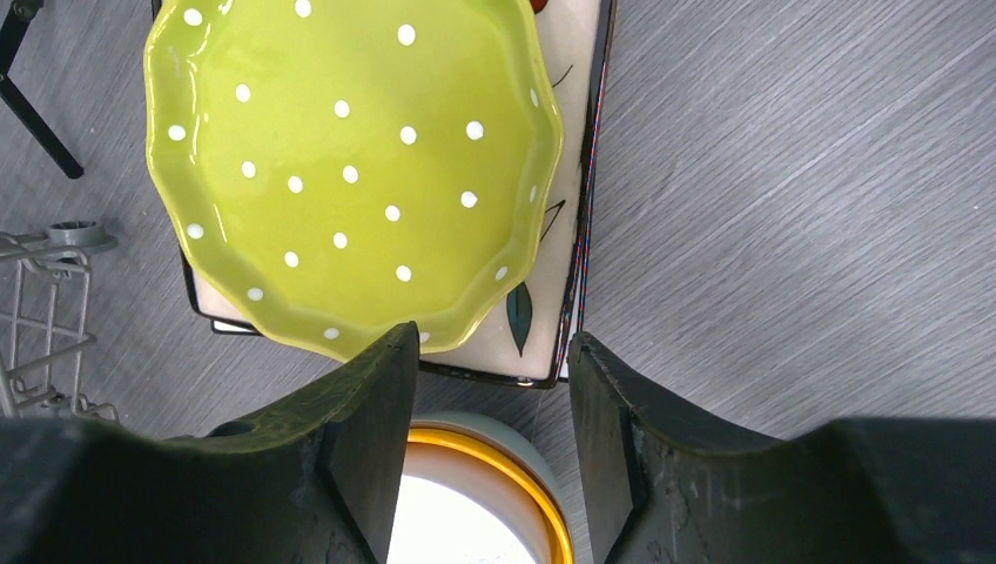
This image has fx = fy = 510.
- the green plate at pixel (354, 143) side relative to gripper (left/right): left
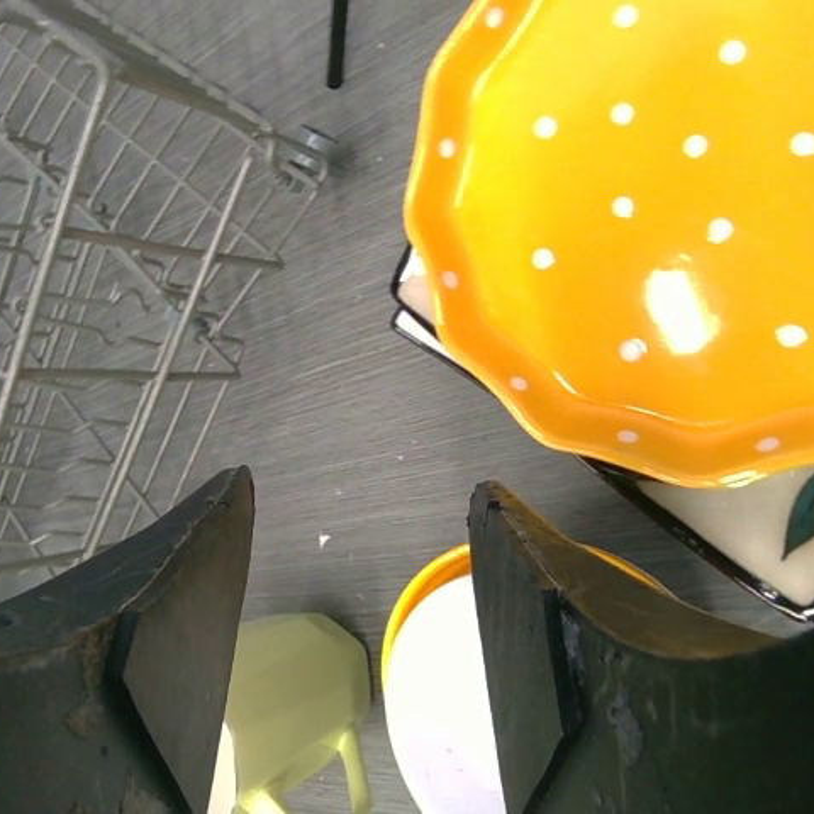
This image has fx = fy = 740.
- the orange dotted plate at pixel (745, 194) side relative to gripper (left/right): right
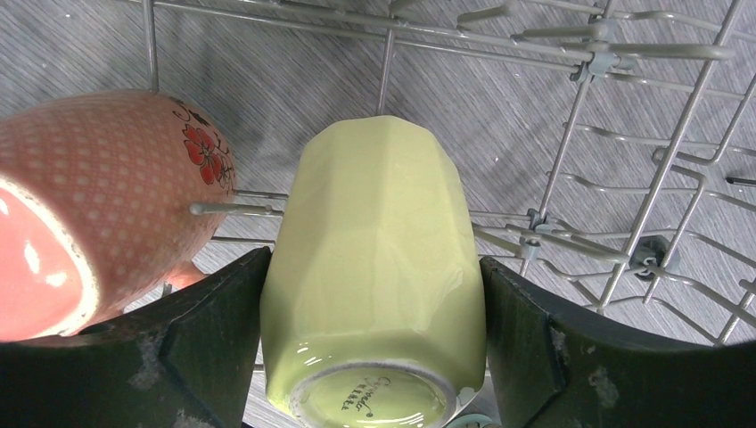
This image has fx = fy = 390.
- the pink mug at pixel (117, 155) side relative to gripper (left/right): left
